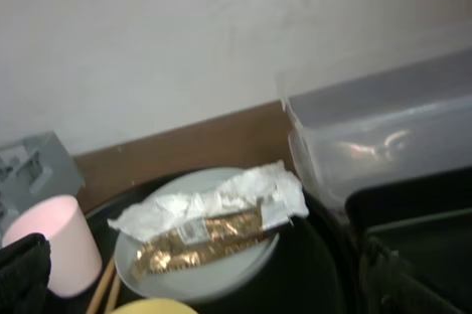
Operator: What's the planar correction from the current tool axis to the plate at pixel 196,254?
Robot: 0.8 cm to the left, then 16.6 cm down.
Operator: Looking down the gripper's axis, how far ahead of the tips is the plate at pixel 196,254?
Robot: Approx. 16.5 cm.
